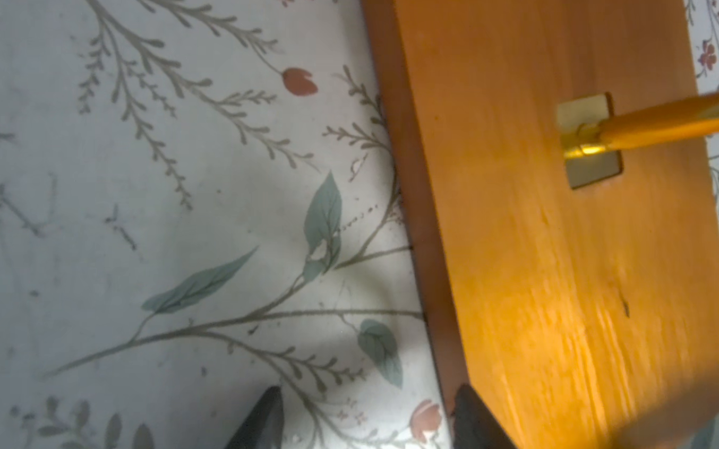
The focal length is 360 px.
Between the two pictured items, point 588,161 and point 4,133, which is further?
point 588,161

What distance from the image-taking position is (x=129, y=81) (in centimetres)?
8.5

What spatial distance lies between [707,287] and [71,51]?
0.208m

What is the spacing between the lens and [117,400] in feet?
0.286

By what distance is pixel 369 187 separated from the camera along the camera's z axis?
10.6 centimetres

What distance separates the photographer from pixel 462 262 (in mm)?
92

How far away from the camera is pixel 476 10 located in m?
0.092

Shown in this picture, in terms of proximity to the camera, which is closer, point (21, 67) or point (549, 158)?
point (21, 67)

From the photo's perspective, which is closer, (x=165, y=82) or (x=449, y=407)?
(x=165, y=82)

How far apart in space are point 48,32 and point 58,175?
0.100 ft

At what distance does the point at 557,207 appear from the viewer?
0.337 ft

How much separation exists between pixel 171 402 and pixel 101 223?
0.044 meters

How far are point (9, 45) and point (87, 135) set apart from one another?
0.023 metres

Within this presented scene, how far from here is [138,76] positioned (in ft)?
0.281

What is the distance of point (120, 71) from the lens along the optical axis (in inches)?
3.32

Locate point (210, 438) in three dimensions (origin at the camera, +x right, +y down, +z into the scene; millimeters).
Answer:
(-38, 50, 94)

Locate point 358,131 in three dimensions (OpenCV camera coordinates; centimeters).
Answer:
(0.0, -2.6, 10.4)

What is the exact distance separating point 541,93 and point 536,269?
4.7 centimetres

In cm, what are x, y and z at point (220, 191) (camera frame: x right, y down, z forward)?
(-3.6, -0.8, 9.3)

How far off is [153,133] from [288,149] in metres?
0.033

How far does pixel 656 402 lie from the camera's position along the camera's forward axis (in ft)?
0.388
